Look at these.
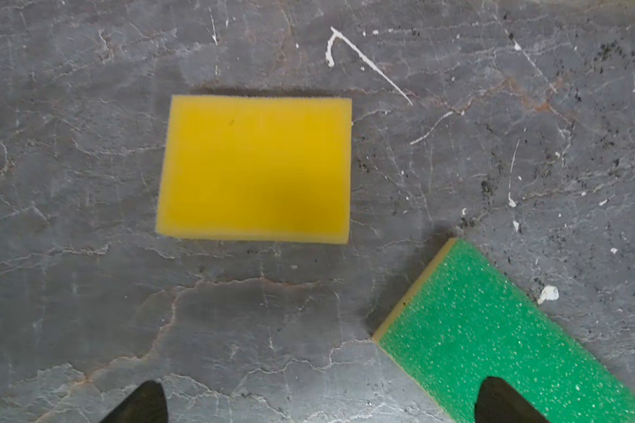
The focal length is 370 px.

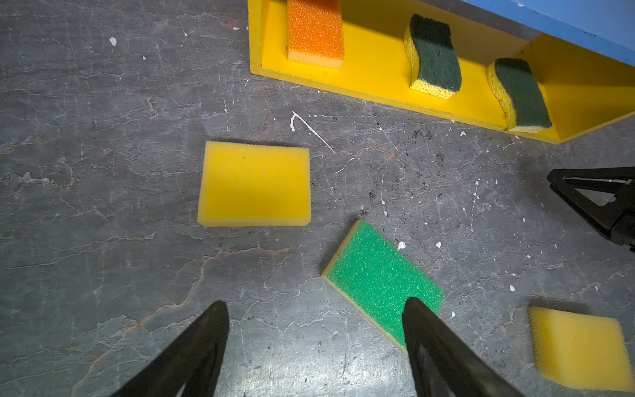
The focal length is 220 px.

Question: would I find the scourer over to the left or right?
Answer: Right.

